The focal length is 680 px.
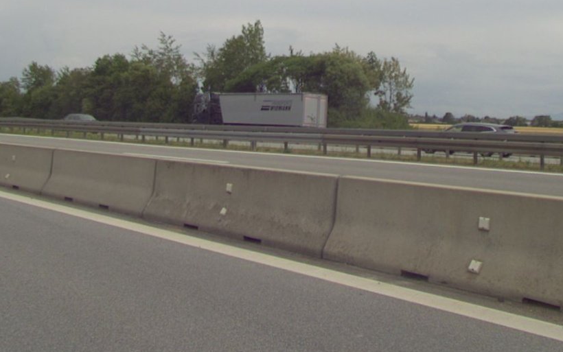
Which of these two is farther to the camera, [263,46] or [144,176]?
[263,46]

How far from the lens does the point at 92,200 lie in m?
10.7

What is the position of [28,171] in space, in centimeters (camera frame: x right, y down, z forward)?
(-478, -9, 1294)

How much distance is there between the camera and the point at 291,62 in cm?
6606

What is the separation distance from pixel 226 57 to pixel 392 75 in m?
19.3

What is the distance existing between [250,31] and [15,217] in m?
66.2

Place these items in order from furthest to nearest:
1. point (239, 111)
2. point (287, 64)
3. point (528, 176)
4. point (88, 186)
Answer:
point (287, 64)
point (239, 111)
point (528, 176)
point (88, 186)

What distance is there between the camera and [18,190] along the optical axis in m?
12.8

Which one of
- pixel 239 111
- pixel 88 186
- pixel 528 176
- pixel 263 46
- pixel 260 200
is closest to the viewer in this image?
pixel 260 200

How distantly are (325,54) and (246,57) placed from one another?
10.1 m

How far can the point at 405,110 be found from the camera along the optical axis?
70.2m

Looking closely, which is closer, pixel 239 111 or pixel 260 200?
pixel 260 200

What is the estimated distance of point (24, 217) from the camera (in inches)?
389

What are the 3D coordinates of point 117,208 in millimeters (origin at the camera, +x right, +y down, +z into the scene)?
(-2422, 450, 10177)

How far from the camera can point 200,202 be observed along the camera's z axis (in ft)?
29.1

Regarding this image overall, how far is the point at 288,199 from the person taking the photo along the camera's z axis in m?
7.65

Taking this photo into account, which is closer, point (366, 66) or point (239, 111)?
point (239, 111)

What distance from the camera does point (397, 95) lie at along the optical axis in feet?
232

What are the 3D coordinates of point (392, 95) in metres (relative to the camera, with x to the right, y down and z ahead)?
(10.88, -7.77, 66.86)

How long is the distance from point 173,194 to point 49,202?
11.0 feet

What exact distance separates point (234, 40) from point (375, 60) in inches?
680

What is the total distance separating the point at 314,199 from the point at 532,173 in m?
12.4

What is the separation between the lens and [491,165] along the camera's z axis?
19790 millimetres
